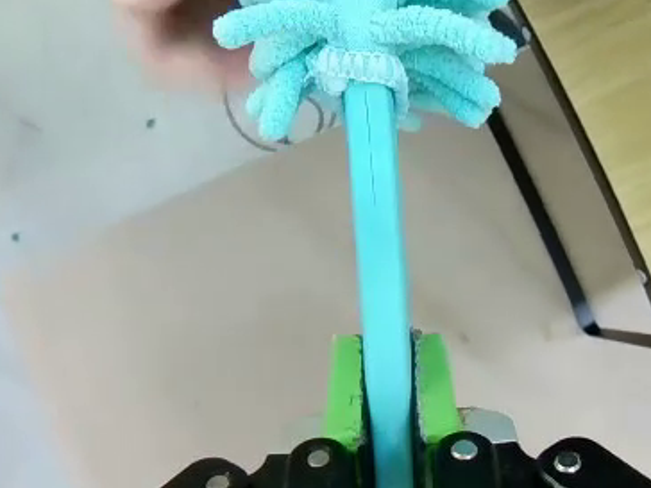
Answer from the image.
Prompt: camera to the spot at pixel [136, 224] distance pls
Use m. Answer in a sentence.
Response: The spot at pixel [136, 224] is at a depth of 0.46 m.

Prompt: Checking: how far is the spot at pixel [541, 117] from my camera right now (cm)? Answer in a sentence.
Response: The distance from the camera to the spot at pixel [541, 117] is 44 cm.

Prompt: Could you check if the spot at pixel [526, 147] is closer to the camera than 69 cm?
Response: yes

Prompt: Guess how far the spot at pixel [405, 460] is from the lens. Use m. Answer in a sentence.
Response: Looking through the camera, the spot at pixel [405, 460] is about 0.12 m away.

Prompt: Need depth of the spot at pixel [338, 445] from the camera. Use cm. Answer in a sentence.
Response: From the lens, the spot at pixel [338, 445] is about 11 cm away.

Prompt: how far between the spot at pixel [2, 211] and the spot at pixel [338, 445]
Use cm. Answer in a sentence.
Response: As the crow flies, the spot at pixel [2, 211] to the spot at pixel [338, 445] is 149 cm.

